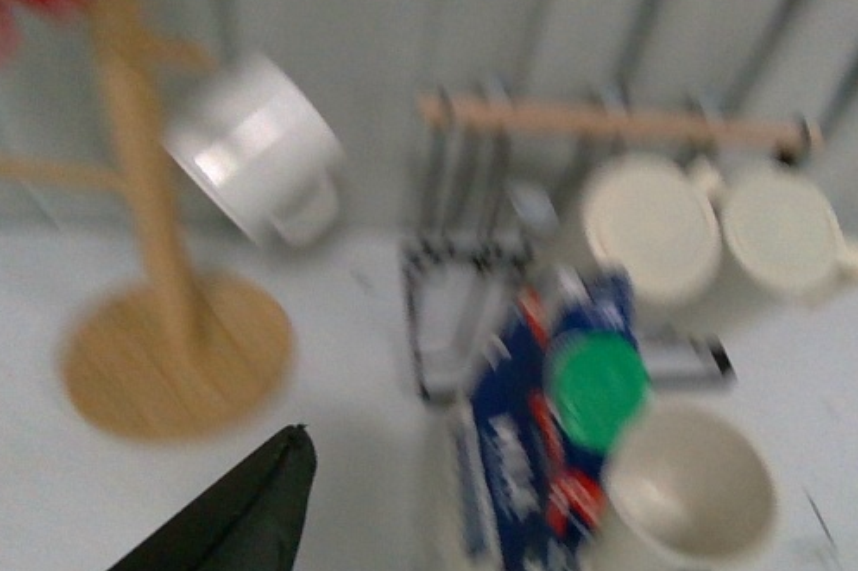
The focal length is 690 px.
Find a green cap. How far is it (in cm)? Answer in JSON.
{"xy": [599, 376], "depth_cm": 21.4}
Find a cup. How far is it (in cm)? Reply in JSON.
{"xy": [249, 138], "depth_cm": 32.5}
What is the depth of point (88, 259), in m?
0.45
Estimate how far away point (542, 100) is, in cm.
42.6
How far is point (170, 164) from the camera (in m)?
0.32
